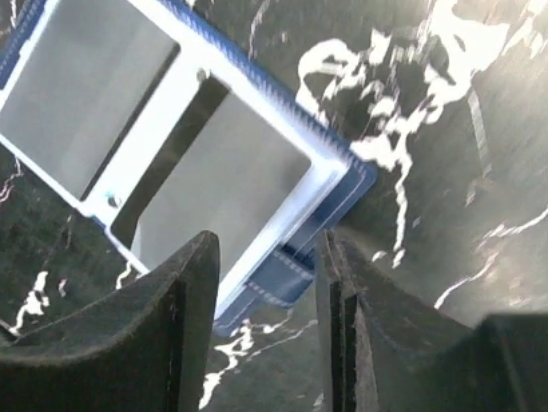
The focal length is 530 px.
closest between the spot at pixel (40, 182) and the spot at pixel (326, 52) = spot at pixel (326, 52)
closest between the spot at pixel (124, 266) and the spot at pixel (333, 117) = spot at pixel (333, 117)
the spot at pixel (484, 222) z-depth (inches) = 7.7
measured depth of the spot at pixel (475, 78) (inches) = 7.2
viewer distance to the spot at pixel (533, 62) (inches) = 6.9
